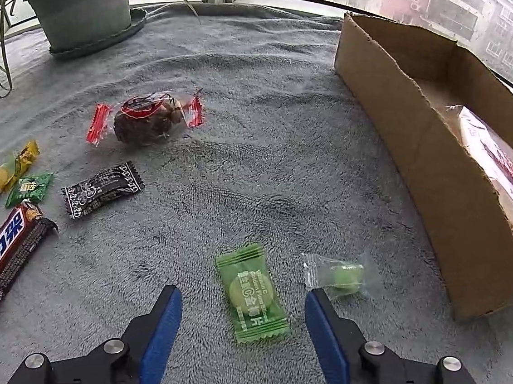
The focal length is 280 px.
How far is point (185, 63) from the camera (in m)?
0.230
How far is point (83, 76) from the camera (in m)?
0.241
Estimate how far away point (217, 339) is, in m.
0.120
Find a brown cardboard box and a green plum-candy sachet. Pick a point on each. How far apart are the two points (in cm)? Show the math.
Brown cardboard box: pixel (401, 53), depth: about 21.4 cm
Green plum-candy sachet: pixel (257, 315), depth: about 12.3 cm
Gap in the image plane: about 26.8 cm
Depth gap = 21.4 - 12.3 = 9.1 cm
Total distance = sqrt(gap in the image plane^2 + depth gap^2) = sqrt(26.8^2 + 9.1^2) = 28.3 cm
